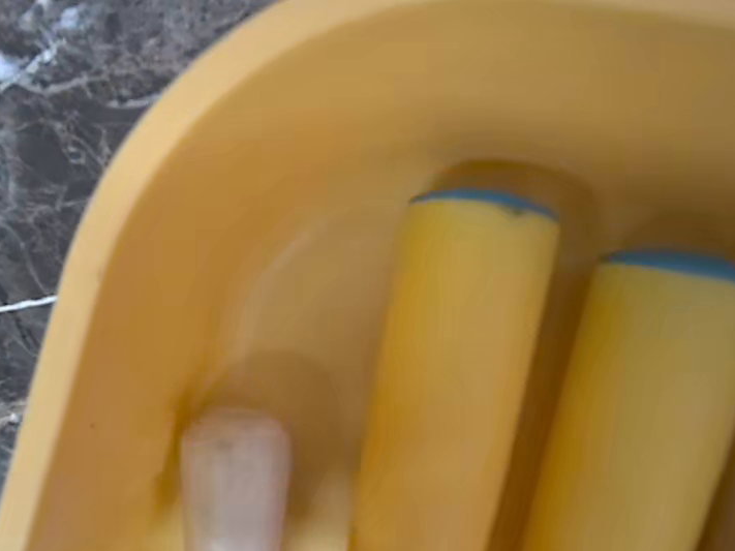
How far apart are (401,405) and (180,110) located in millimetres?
63

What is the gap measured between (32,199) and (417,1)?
0.341 ft

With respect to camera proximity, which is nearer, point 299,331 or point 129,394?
point 129,394

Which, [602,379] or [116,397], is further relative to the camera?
[602,379]

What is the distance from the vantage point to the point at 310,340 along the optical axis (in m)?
0.15

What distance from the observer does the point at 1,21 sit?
0.498 feet

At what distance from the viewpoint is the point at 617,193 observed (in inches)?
5.32

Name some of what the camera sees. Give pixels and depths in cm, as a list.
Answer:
- pale-handled hand rake (232,550): 12.8 cm

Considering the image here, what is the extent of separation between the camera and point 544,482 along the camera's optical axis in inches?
5.22

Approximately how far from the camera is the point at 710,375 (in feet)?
0.42

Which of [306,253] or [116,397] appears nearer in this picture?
[116,397]

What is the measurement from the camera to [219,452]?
0.13 m

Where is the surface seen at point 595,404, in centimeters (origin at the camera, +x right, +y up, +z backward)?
(3.5, -2.0, -12.9)

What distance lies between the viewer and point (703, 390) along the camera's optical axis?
128mm

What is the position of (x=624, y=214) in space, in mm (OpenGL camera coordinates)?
(41, 9, -138)

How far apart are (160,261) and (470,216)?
53 millimetres

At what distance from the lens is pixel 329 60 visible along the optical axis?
0.306 feet

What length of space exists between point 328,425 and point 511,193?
0.05 m
